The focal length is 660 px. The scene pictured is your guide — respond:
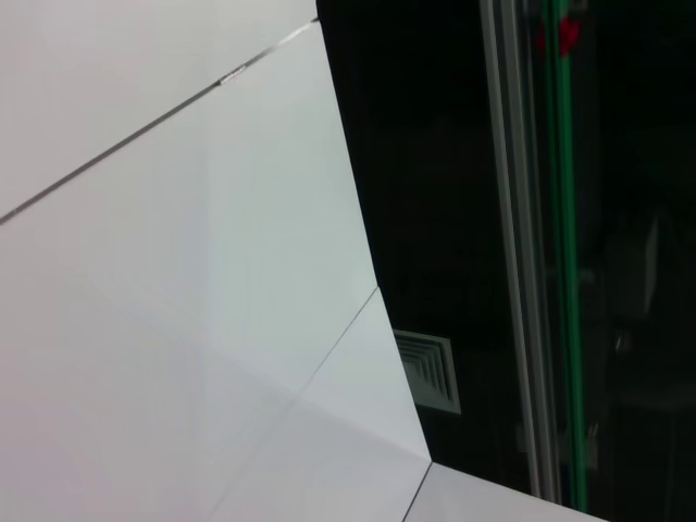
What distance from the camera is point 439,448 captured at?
14.092 feet

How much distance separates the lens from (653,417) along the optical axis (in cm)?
357.1

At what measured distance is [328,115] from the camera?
0.87 metres

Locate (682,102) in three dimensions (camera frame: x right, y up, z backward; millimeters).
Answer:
(1315, 624, -2576)

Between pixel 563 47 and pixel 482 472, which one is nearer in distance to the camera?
pixel 563 47

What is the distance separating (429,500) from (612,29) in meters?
2.10

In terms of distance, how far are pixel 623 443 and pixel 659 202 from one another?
1.57 metres

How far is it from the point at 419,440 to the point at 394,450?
11.0 cm

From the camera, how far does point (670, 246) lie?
299.5cm

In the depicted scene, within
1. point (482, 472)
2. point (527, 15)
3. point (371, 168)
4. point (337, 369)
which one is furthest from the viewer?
point (482, 472)

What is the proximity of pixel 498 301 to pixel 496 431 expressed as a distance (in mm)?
1116

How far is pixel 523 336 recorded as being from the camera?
3087 millimetres

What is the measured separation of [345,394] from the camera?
0.97 m

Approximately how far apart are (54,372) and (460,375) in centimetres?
345.9

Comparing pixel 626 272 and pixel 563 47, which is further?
pixel 626 272

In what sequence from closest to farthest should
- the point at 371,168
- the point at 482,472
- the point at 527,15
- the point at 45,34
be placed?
the point at 45,34, the point at 527,15, the point at 371,168, the point at 482,472

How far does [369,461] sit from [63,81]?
2.449 feet

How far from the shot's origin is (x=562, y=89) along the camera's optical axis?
2.42m

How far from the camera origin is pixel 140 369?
617 mm

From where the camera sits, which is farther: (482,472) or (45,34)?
(482,472)

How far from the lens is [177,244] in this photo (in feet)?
2.12

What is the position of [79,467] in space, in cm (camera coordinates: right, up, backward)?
(-21.9, -17.1, -56.3)

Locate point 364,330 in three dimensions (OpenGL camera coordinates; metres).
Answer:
(0.037, -0.101, -1.017)
